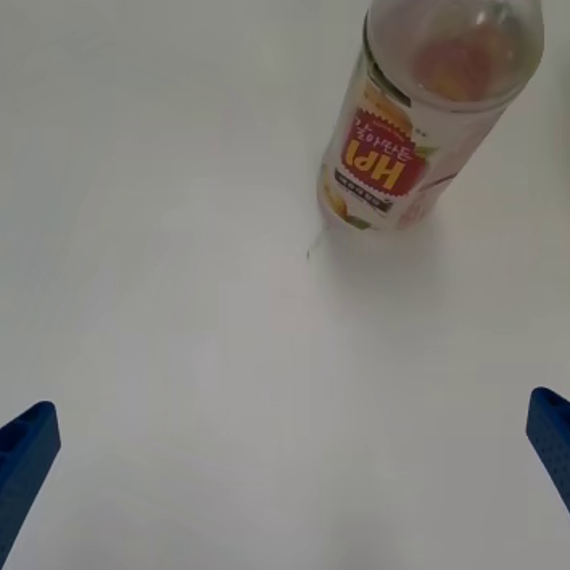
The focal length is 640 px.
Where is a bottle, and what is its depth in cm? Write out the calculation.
Position in the image: (425, 87)
Opposite edges: (365, 22), (533, 72)
Size in pixels = √((533 - 365)² + (72 - 22)²) = 175 px
Actual size ≈ 6.3 cm
Distance = focal length · actual size / size in pixels = 640 · 6.3 / 175 = 23.0 cm
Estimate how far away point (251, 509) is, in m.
0.297
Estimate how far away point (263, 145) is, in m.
0.370
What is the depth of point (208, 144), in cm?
36.5
